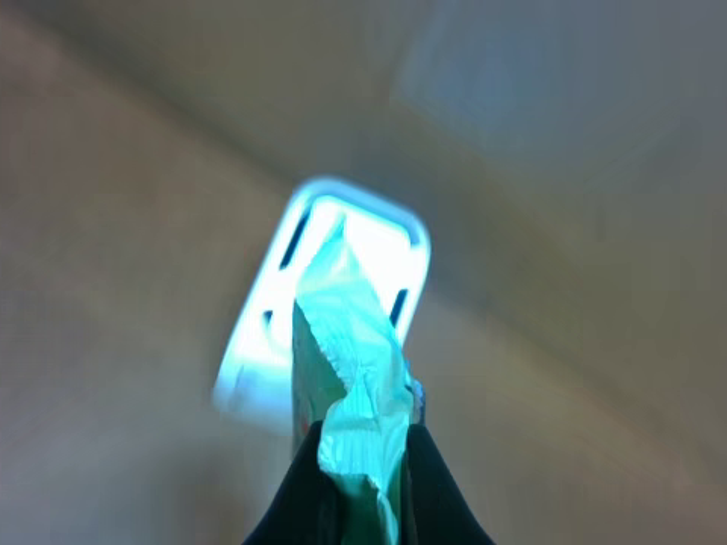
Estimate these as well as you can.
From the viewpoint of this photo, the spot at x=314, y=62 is 299 mm away.
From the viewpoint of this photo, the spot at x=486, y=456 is 335 mm away.
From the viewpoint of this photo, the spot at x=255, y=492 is 281 mm away.
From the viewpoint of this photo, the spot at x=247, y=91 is 339 mm away.
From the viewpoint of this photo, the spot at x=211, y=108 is 367 mm away.
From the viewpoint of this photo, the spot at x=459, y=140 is 288 mm away.
